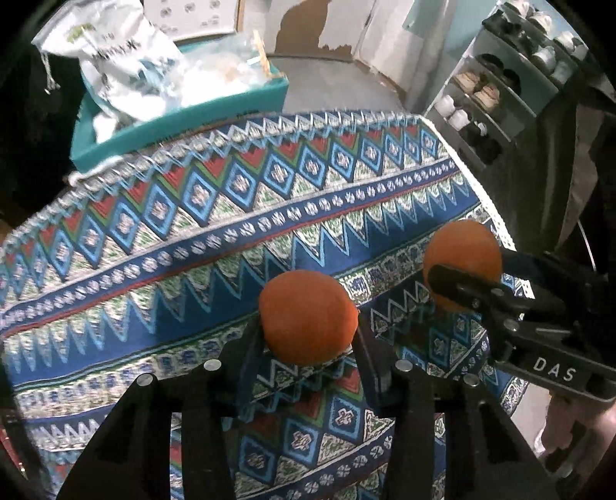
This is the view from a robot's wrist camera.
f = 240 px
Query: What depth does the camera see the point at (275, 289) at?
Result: 101 millimeters
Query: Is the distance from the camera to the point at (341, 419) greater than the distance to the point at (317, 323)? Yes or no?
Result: Yes
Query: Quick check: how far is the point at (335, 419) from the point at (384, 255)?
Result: 145 millimeters
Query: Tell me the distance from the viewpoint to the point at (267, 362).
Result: 155 millimeters
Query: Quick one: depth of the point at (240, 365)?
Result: 73 millimeters
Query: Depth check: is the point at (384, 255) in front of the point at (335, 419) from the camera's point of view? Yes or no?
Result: No
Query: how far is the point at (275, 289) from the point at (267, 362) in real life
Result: 82 millimeters
